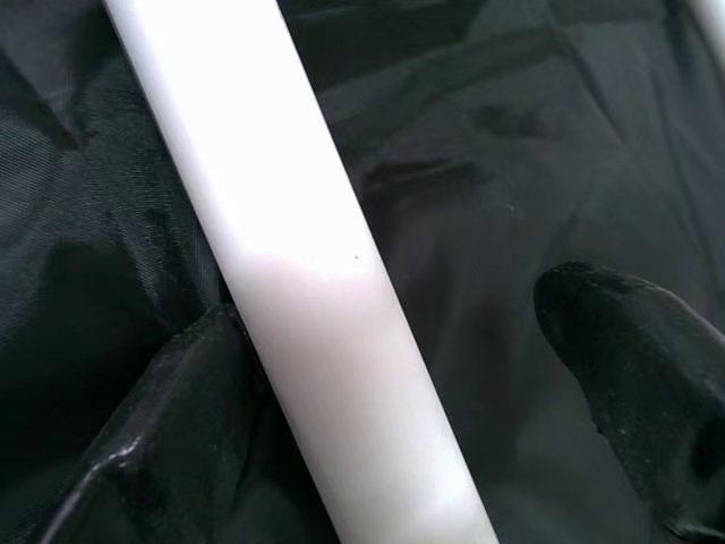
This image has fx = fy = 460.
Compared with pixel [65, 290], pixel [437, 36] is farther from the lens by 2.0 in.
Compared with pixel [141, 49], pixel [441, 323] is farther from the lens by 1.5 in.
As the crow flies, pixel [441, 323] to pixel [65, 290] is 3.3 in.
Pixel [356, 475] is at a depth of 3.3 in.
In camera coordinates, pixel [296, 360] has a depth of 3.3 in.
